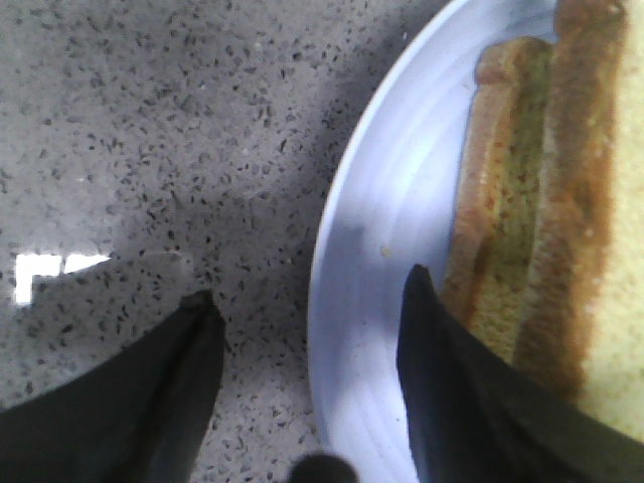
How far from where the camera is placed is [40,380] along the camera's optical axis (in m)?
0.140

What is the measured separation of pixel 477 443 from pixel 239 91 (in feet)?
0.367

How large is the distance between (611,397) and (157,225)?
0.121 m

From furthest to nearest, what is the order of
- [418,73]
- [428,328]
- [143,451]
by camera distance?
[418,73] → [428,328] → [143,451]

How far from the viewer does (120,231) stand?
0.142 meters

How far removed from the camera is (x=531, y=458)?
6.6 centimetres

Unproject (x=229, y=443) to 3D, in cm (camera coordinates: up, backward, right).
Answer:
(-7.0, -15.5, -2.9)

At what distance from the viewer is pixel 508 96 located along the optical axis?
14.2cm

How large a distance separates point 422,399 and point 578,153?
0.214 feet

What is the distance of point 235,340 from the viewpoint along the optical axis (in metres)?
0.153

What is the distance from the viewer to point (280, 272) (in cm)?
15.4

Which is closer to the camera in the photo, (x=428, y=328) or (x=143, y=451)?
(x=143, y=451)

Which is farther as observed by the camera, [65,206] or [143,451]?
[65,206]

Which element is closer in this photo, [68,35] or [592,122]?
[592,122]

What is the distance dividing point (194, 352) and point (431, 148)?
9.1 cm

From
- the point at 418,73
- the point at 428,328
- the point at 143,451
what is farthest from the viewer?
the point at 418,73

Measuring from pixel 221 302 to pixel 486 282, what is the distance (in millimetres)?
79

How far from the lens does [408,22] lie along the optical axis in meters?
0.158

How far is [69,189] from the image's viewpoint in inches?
5.43

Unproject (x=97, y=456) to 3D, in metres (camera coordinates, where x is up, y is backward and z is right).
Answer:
(-0.029, -0.062, -0.028)

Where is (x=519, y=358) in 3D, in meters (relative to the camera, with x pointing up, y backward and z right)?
(-0.033, -0.119, 0.047)

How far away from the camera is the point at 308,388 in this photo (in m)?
0.160

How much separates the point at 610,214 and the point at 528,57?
5.7cm
